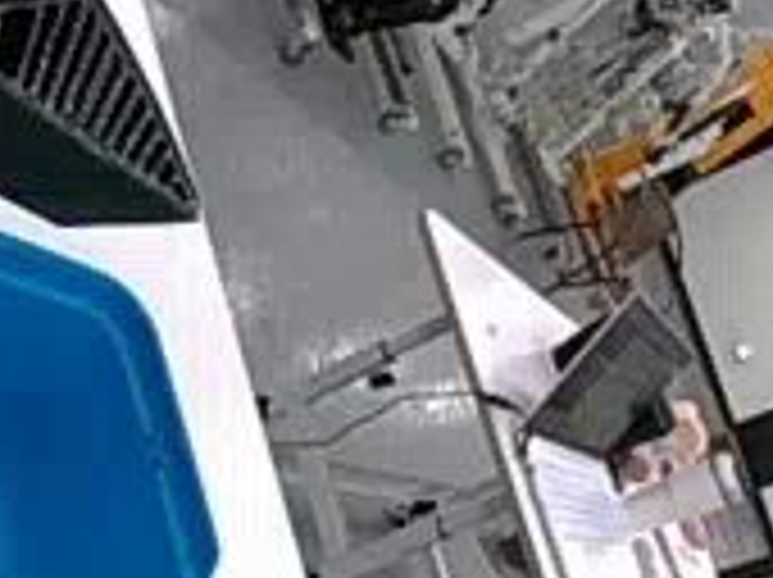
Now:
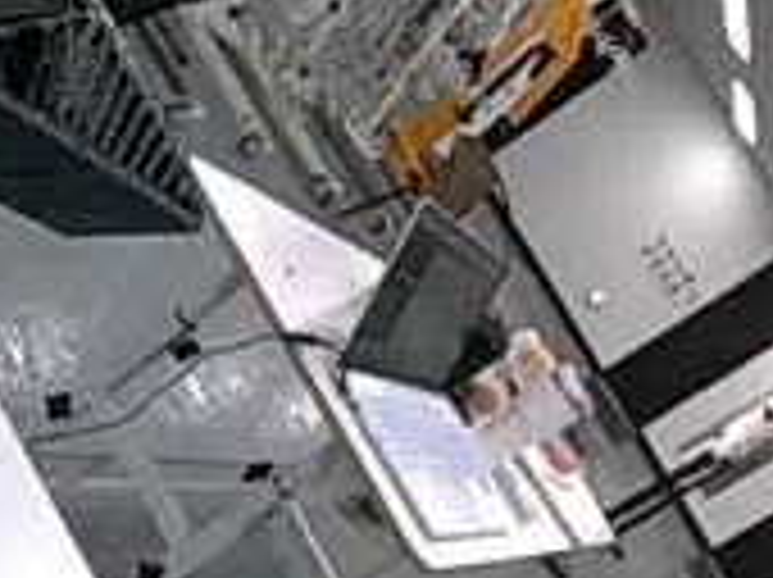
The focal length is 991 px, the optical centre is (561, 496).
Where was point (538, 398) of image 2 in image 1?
[690, 478]
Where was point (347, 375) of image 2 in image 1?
[529, 440]
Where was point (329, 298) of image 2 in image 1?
[521, 357]
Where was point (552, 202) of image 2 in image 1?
[720, 251]
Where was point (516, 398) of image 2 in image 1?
[668, 474]
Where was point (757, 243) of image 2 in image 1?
out of view
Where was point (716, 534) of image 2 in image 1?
out of view
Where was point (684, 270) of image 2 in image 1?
out of view
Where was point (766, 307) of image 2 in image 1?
out of view
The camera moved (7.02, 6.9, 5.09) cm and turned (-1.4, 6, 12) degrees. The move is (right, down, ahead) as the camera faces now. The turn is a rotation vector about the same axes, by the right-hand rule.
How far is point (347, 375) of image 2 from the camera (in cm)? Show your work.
Same point in image 1: (529, 440)
Lens distortion: small
Corrected for the turn = (529, 440) rotated by (1.4, -6, -12) degrees = (411, 434)
Shift in x = 411 - 347 = 64 px
Pixels from centre = 411 - 561 = -150 px
Depth = (focal length * move right - pixels from centre * move ahead) / shift = (991 * 7.02 - (-150) * 5.09) / 64 = (6956.82 - (-763.5)) / 64 = 7720.32 / 64 = 120.6 cm
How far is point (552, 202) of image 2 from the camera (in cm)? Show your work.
Same point in image 1: (720, 251)
Lens distortion: small
Corrected for the turn = (720, 251) rotated by (1.4, -6, -12) degrees = (560, 211)
Shift in y = 211 - 202 = 9 px, too small to triangulate
Depth by eye ≈ 847.0 cm
